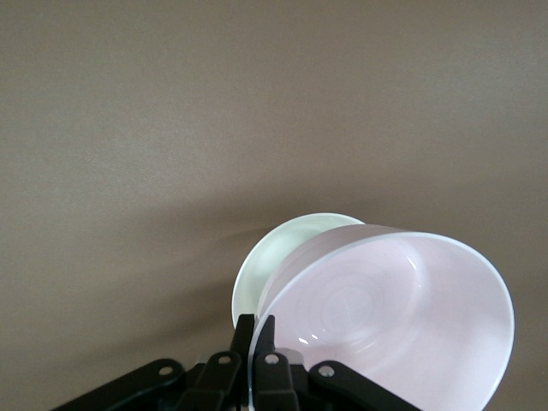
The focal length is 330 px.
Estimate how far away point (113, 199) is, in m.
0.232
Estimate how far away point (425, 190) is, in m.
0.279
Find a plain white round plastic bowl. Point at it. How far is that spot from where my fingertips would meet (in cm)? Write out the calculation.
Where the fingertips would meet: at (255, 334), depth ≈ 16.4 cm
Plain white round plastic bowl: at (408, 307), depth ≈ 20.0 cm
Forward = object depth − fingertip depth = 20.0 − 16.4 = 3.6 cm
Right of the fingertips ≈ 9.0 cm
Down from the fingertips ≈ -0.2 cm
Straight-line distance = √(forward² + right² + down²) = √(3.6² + 9.0² + (-0.2)²) = 9.7 cm
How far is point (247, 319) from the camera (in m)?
0.154
